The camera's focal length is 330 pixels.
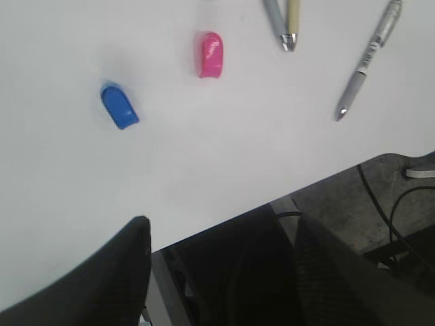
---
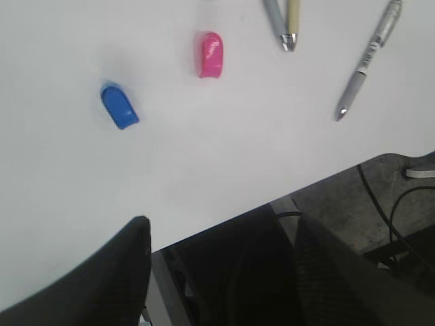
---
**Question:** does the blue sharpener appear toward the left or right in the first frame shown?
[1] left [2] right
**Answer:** 1

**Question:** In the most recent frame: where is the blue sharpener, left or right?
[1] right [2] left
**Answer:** 2

